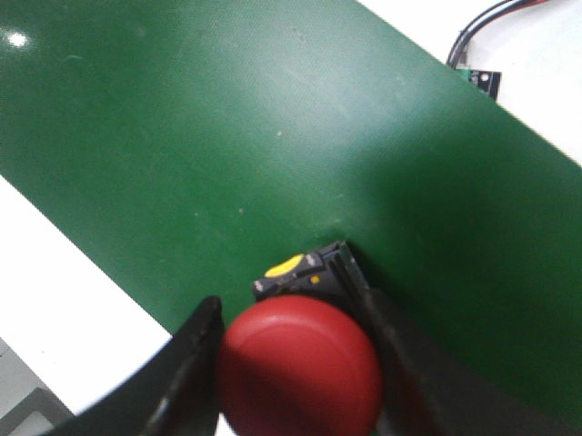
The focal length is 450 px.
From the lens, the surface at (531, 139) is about 14 cm away.
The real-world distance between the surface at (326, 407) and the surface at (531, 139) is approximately 11 cm.
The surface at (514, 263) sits 15 cm from the camera.
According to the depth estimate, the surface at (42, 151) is 20 cm from the camera.
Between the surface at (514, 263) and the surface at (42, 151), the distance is 19 cm.
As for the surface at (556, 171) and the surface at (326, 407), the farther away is the surface at (556, 171).
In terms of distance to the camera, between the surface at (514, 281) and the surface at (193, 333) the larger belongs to the surface at (514, 281).
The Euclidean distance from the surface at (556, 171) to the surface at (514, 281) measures 4 cm.
